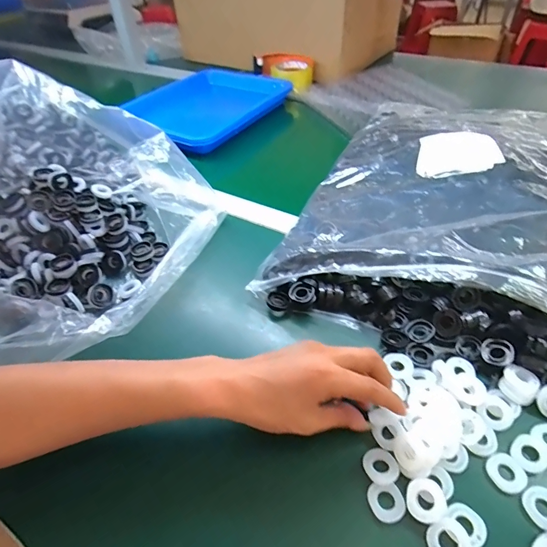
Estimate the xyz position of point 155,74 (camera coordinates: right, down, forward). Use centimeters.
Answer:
(-35.4, -59.9, 113.9)

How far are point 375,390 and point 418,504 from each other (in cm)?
8.5

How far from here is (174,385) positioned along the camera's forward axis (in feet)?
0.92

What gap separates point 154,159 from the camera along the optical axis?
0.49 metres

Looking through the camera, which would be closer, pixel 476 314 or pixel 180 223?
pixel 476 314

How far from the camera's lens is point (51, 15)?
1.38 meters

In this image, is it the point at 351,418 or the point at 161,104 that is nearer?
the point at 351,418

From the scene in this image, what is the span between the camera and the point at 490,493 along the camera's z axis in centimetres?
28.3

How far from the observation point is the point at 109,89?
1202mm

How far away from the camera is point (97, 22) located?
1305mm

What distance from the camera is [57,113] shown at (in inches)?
24.04

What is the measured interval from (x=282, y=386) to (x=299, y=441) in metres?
0.08

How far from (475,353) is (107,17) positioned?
1.52 meters

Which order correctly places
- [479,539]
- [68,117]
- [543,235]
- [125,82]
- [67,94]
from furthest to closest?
[125,82] > [68,117] > [67,94] > [543,235] > [479,539]

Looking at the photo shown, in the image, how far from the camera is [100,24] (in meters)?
1.31

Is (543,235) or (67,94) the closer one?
(543,235)

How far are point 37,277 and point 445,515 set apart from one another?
466 mm

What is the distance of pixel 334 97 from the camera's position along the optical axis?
0.83 m

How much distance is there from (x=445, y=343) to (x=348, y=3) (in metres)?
0.77

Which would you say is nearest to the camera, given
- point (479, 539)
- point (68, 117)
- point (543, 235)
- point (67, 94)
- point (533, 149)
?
point (479, 539)

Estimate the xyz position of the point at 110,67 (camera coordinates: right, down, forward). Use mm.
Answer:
(-473, -600, 1102)

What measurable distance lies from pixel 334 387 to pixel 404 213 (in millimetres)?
231

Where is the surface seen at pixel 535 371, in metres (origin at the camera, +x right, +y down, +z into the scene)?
(0.228, 0.085, 0.330)
